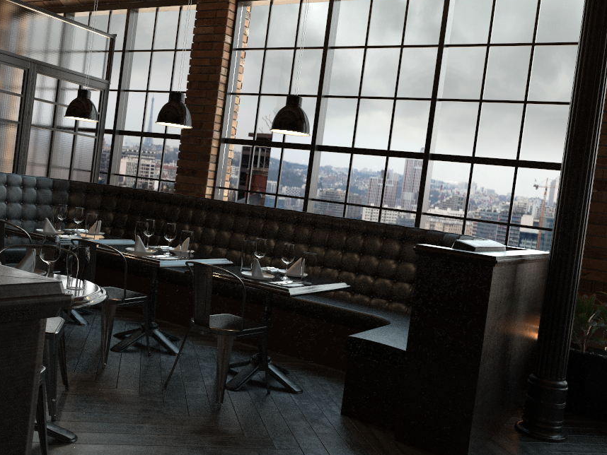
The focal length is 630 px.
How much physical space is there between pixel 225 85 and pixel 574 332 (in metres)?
4.39

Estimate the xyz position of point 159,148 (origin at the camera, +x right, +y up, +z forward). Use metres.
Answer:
(-1.76, 0.96, 7.63)

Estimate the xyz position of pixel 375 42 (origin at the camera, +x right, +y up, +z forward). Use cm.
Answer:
(71, 184, 619)

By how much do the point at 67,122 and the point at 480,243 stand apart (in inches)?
216

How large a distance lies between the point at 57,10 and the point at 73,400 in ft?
21.7

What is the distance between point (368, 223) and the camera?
5.59 meters

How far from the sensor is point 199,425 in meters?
3.52

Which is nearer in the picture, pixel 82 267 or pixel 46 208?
pixel 82 267

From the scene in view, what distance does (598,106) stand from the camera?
397 centimetres

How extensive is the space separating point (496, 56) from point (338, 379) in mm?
3158

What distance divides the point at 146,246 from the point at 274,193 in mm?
1817

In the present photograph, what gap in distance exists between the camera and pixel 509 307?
12.8 feet

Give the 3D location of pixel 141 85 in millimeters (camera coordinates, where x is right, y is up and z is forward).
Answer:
(-2033, 1777, 7820)

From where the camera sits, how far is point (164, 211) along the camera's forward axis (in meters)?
6.76

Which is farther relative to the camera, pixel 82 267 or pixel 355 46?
pixel 355 46

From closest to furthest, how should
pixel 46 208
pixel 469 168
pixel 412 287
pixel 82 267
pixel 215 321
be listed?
pixel 82 267
pixel 215 321
pixel 412 287
pixel 469 168
pixel 46 208

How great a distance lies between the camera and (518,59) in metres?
5.49

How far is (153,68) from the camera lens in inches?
304

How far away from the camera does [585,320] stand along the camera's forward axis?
15.2 feet

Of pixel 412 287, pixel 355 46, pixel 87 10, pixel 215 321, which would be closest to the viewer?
pixel 215 321

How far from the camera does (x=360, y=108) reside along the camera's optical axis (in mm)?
6260

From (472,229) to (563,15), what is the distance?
1.97 meters
